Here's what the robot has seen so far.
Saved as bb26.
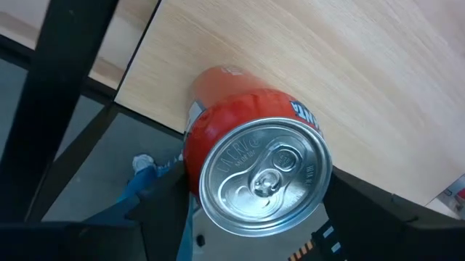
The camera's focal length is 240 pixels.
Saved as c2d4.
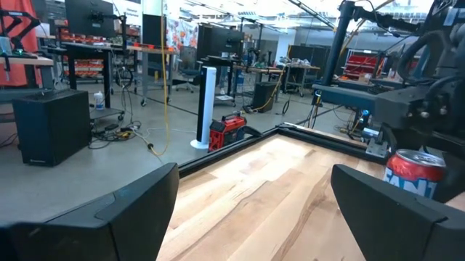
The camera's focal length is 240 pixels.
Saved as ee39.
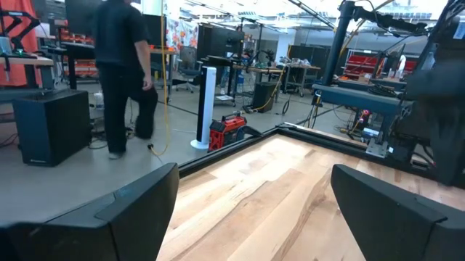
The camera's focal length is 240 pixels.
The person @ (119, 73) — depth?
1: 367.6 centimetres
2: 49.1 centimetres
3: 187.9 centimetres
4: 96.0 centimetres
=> 3
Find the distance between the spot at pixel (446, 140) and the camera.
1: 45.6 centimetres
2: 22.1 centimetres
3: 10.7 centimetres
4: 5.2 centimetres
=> 2
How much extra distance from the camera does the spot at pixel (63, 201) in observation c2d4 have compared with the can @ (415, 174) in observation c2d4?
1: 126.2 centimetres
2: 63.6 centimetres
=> 1
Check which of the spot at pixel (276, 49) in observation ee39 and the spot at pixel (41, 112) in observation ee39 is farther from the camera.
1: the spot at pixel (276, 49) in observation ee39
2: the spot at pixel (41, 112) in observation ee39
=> 1
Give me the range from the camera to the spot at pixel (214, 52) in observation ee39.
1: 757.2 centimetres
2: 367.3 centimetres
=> 2
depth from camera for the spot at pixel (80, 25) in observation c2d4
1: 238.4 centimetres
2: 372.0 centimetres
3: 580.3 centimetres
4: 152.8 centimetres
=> 1
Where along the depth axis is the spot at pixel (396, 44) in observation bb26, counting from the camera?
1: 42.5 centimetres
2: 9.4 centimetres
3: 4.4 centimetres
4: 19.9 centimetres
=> 4
